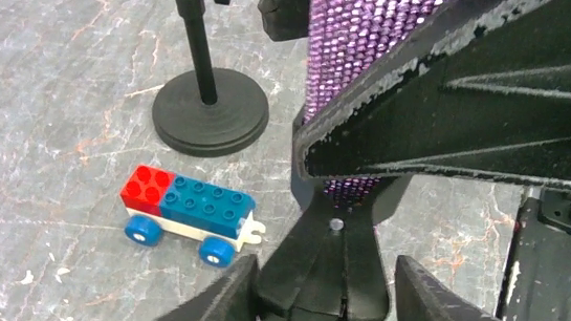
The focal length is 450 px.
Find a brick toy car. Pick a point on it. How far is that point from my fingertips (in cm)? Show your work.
Where the fingertips would meet: at (328, 265), depth ≈ 14.9 cm
Brick toy car: at (177, 205), depth ≈ 34.4 cm
Ahead = object depth - fingertip depth = 34.4 - 14.9 = 19.5 cm
Right of the fingertips ≈ -11.7 cm
Down from the fingertips ≈ -2.2 cm
Distance = √(ahead² + right² + down²) = √(19.5² + (-11.7)² + (-2.2)²) = 22.8 cm
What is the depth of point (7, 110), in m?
0.442
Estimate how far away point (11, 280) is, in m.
0.347
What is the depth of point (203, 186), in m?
0.352
